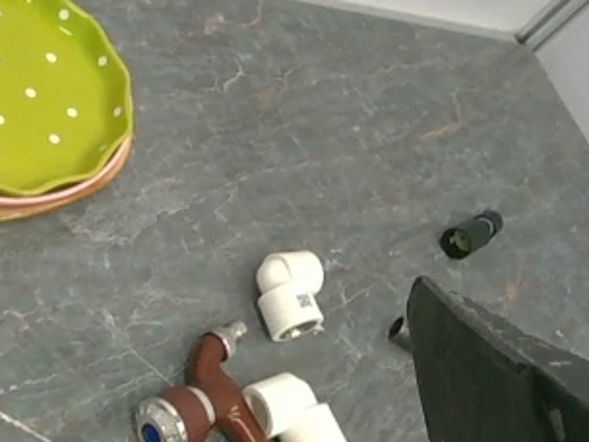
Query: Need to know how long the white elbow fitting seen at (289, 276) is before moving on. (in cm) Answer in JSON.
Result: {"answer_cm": 5.8}
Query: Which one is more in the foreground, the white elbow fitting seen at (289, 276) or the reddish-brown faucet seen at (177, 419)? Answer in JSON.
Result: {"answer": "reddish-brown faucet"}
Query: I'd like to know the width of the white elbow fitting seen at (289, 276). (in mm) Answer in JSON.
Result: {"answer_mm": 36}
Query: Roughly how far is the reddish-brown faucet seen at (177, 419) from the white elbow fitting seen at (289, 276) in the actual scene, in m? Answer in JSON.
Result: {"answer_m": 0.142}
